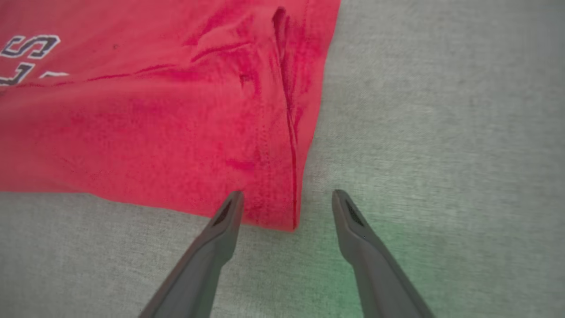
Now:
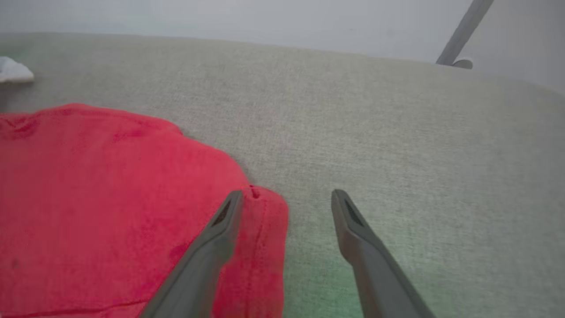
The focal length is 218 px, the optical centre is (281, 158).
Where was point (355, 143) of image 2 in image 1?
[409, 15]
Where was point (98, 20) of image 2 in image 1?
out of view
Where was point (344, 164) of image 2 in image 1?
[398, 39]
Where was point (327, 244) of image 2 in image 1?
[380, 120]
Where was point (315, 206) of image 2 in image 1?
[365, 84]
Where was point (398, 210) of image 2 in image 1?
[460, 83]
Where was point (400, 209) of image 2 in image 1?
[462, 82]
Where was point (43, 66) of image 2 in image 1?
out of view
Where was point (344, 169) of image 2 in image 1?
[398, 44]
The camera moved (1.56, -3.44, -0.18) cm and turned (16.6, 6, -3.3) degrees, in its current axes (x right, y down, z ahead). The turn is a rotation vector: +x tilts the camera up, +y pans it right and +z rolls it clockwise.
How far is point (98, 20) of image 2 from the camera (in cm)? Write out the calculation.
Match in image 1: out of view, so can't triangulate
Estimated depth ≈ 42.2 cm
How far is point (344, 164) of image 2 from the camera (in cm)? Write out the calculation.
Match in image 1: (398, 39)
Lens distortion: small
Corrected for the turn = (398, 39) rotated by (-16.6, -6, 3.3) degrees = (364, 120)
Shift in y = 120 - 164 = -44 px
Pixels from centre = 120 - 158 = -38 px
Depth = (focal length · move down - pixels from centre · move ahead) / shift = (218 · (-3.44) - (-38) · (-0.18)) / (-44) = (-749.92 - 6.84) / (-44) = -756.76 / (-44) = 17.2 cm
